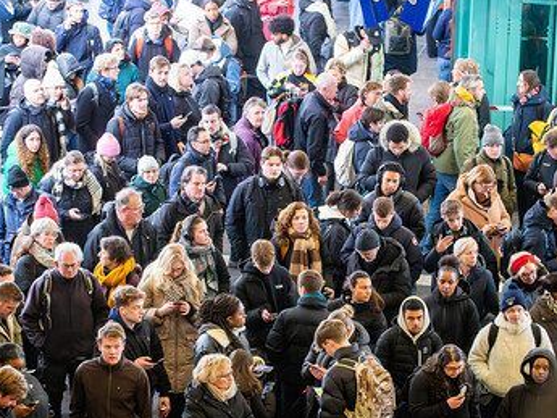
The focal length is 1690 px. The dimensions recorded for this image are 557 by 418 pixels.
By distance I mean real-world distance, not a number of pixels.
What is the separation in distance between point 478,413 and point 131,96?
5619mm

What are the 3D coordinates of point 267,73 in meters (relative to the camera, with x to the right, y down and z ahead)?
(-0.13, -1.55, 19.27)

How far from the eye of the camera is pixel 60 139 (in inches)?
668

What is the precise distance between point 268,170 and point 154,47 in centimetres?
499

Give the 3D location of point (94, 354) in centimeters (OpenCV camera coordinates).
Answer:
(-137, 108, 1253)

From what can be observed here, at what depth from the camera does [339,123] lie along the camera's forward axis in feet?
56.9

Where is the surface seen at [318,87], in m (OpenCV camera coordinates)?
(0.42, -1.25, 17.42)

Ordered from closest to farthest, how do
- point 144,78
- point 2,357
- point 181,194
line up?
point 2,357, point 181,194, point 144,78

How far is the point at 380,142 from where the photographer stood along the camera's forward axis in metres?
15.6

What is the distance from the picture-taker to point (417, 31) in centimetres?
1724

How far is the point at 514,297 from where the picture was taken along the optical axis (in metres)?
12.4

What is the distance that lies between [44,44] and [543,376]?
9665mm

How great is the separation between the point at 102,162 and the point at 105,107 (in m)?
2.29

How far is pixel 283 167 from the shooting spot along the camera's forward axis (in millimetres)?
15193

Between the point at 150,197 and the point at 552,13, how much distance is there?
7151 mm

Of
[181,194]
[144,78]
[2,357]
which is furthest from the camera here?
[144,78]

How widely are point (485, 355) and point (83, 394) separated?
2.88 m

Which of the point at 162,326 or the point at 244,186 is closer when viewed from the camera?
the point at 162,326

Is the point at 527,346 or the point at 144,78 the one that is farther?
the point at 144,78

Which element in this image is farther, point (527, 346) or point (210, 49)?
point (210, 49)

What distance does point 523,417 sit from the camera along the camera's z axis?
10845mm

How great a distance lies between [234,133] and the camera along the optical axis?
16543 mm

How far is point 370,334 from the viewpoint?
41.9ft
